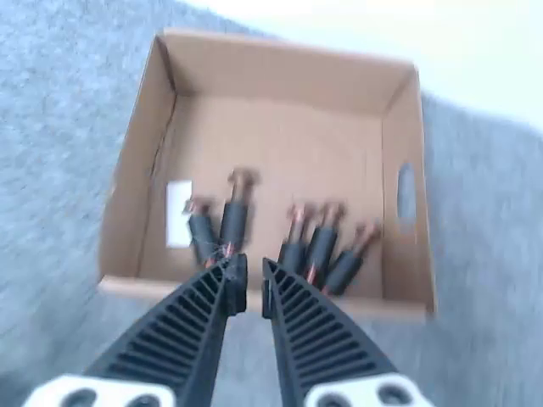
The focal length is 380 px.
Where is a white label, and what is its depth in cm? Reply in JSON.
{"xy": [178, 190], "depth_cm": 30.0}
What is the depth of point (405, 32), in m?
0.325
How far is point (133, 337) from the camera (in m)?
0.089
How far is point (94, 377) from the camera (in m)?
0.076
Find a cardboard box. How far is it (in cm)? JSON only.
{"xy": [327, 123], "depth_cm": 33.5}
